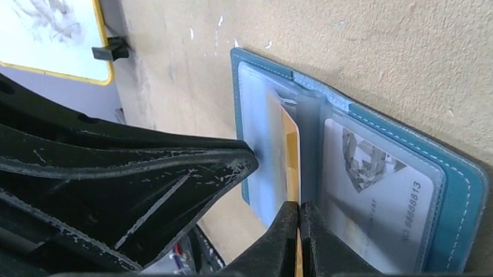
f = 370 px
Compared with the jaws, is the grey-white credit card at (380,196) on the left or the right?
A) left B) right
B
